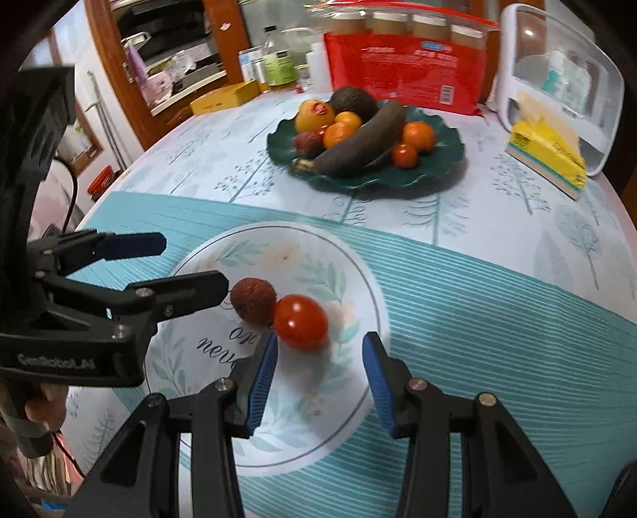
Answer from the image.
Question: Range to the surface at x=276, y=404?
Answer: Approximately 13 cm

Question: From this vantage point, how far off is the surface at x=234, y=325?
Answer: Approximately 17 cm

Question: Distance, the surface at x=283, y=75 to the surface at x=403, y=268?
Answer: Approximately 58 cm

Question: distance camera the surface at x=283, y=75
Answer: Approximately 45 cm

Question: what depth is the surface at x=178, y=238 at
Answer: Approximately 23 cm

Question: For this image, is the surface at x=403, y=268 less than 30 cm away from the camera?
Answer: Yes

